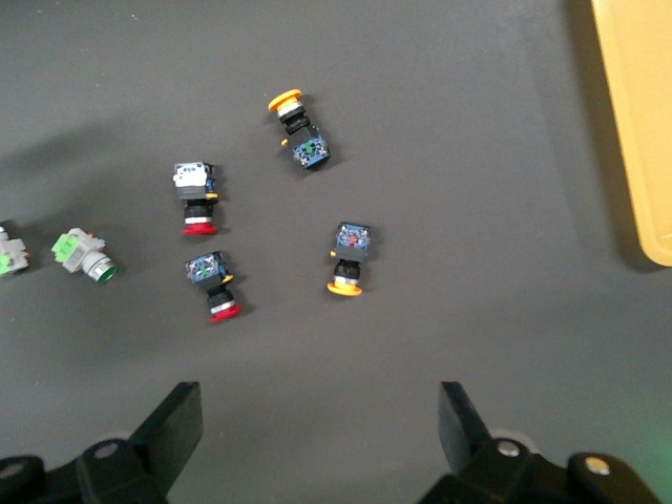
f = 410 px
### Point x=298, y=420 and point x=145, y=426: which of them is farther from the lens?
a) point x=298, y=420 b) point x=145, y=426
a

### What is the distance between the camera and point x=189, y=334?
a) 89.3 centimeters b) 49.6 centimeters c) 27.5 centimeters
b

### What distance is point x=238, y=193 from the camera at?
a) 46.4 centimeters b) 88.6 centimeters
a

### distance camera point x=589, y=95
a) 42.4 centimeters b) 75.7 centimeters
a

